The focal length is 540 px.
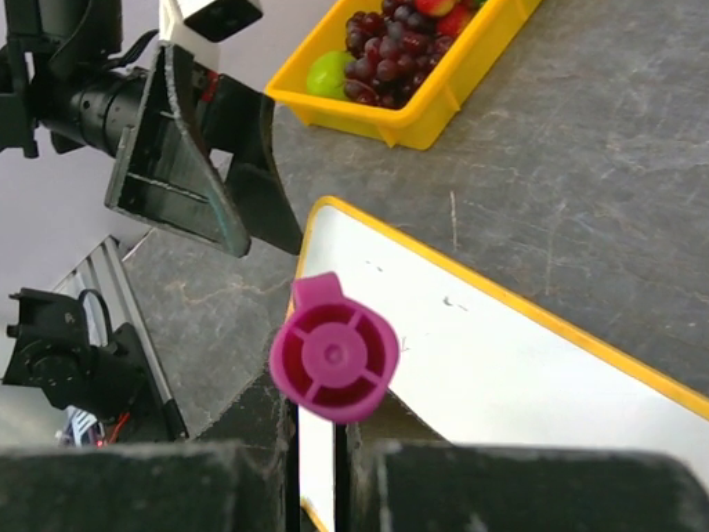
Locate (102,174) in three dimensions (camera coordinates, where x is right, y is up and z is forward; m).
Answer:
(-0.354, 0.128, 0.742)

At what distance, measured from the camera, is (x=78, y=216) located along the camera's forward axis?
752mm

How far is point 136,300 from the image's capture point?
0.662 m

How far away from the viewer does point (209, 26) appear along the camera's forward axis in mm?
334

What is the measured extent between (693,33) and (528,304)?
369mm

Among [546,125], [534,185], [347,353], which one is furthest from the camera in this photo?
[546,125]

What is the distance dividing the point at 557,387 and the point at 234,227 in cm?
18.1

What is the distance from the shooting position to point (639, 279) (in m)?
0.371

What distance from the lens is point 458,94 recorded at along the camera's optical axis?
1.768ft

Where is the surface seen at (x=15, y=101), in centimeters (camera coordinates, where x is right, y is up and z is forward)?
(-21.8, 10.6, 33.6)

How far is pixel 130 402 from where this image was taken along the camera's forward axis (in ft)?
1.747

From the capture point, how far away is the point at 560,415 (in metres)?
0.228

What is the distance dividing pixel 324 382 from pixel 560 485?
46mm

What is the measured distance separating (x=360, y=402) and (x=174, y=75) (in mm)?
266

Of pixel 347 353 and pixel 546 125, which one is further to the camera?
pixel 546 125

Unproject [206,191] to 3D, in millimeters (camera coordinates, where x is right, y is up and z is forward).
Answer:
(-83, 42, 300)

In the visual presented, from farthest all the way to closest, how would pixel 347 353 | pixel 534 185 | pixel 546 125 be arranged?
pixel 546 125 > pixel 534 185 > pixel 347 353

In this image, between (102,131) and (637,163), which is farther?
(637,163)

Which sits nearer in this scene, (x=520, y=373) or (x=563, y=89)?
(x=520, y=373)

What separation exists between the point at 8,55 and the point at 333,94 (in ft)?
1.092

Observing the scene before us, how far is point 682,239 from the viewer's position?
1.220 feet

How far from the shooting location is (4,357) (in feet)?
1.431

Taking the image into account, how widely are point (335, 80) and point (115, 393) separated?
1.307 feet
